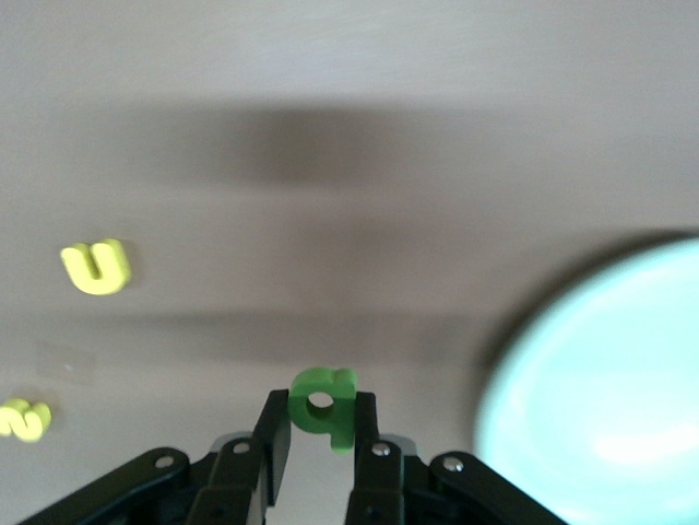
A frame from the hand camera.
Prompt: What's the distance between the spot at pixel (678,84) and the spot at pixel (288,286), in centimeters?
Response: about 18.6 cm

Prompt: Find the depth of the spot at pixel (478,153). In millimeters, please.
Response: about 180 mm

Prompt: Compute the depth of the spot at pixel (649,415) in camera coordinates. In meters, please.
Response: about 0.226 m

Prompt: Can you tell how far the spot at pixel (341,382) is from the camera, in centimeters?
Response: about 14.6 cm

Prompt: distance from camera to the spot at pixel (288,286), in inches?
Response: about 8.0 in

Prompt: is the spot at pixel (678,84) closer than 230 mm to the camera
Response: yes

